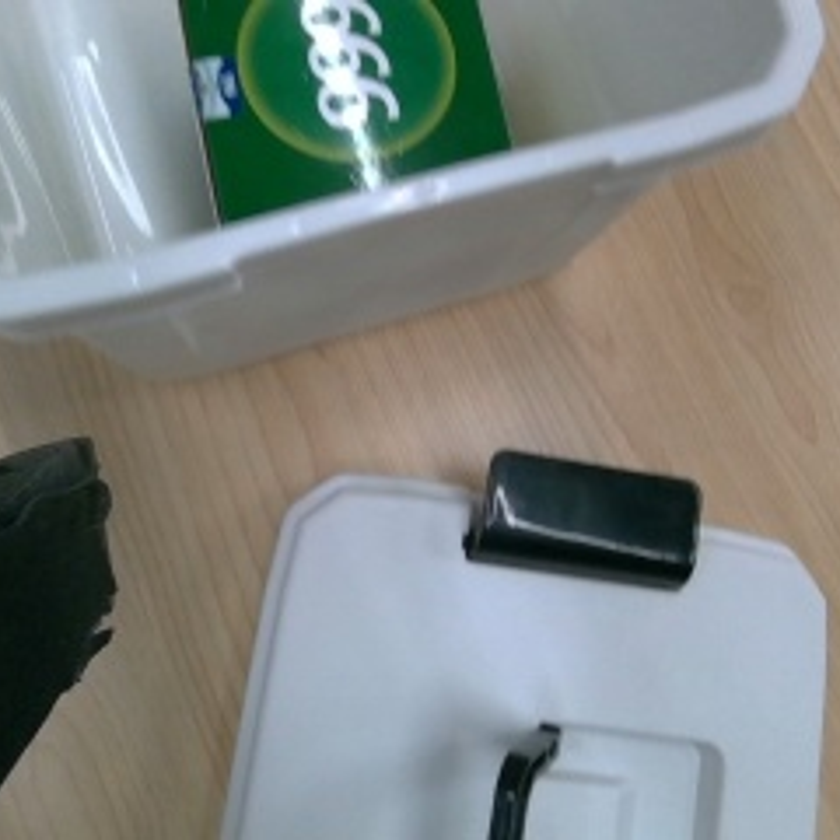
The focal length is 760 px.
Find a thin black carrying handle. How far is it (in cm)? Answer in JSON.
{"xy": [516, 806], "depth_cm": 18.4}
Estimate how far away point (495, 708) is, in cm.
22.3
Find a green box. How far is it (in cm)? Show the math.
Location: (344, 85)
Opposite edges: (199, 112), (486, 49)
Span in the image = √((486 - 199)² + (112 - 49)²) = 294 px
Physical span ≈ 7.4 cm
Distance = focal length × physical span / span in the image = 760 × 7.4 / 294 = 19.1 cm
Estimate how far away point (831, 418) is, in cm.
27.8
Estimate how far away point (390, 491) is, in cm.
23.1
